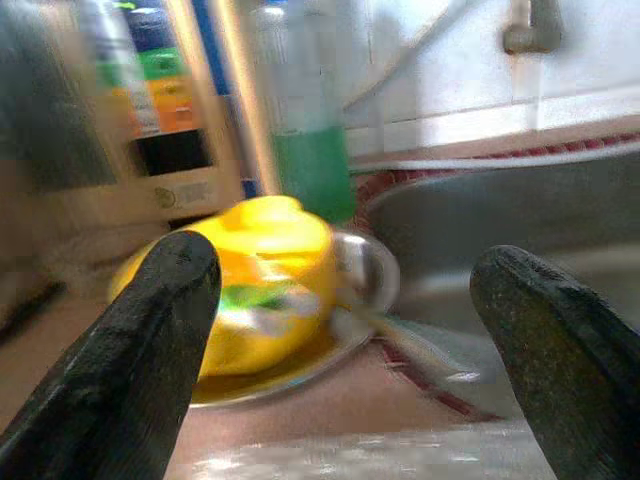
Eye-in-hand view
Point column 231, row 240 has a depth from the camera of 0.257 m.
From the viewpoint of this photo, point column 311, row 66 is 0.298 m away.
Relative to the camera, point column 362, row 455 sits at a depth of 0.147 m.
The straight-line distance between point column 455, row 403 and point column 136, row 301 is 0.156 m.
The camera sees point column 408, row 190 at a depth of 0.445 m.
